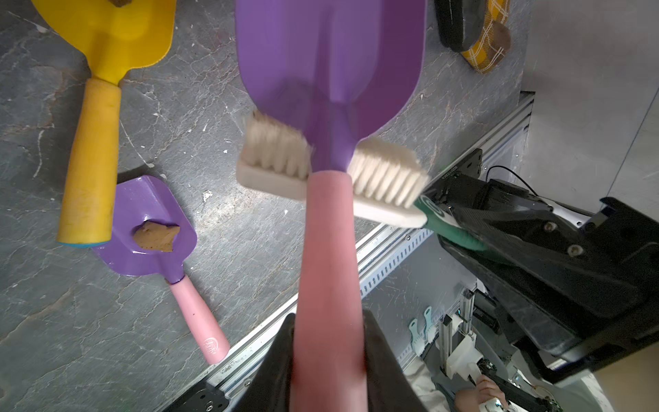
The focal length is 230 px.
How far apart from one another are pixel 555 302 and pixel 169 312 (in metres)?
0.33

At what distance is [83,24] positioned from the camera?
0.15 m

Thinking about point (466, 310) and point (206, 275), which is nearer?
point (206, 275)

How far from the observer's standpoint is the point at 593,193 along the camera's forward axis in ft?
1.79

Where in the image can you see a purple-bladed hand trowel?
(331,64)

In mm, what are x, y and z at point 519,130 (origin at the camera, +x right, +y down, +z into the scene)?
(458, -150, 553)

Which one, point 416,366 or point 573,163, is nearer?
point 573,163

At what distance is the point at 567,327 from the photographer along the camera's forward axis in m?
0.11

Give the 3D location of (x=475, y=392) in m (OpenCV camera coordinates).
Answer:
(0.524, 0.654, 0.822)

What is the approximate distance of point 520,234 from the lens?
13.4 centimetres

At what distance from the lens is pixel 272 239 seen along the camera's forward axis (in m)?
0.29

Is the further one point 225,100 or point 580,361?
point 225,100

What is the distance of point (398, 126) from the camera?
1.101 feet

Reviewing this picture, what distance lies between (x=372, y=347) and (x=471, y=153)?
0.49m

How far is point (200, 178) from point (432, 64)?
333 millimetres

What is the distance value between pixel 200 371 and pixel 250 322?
3.17 inches

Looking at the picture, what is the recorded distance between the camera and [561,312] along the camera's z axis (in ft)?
0.38

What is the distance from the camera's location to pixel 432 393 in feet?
3.10
